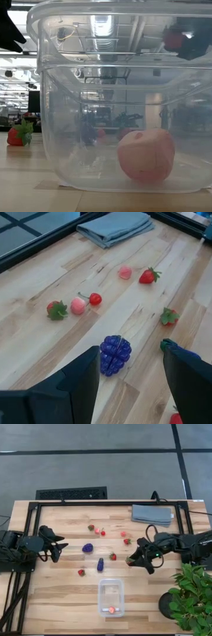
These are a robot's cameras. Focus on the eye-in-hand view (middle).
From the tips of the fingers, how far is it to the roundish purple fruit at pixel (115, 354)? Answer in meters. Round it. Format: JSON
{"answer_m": 0.18}
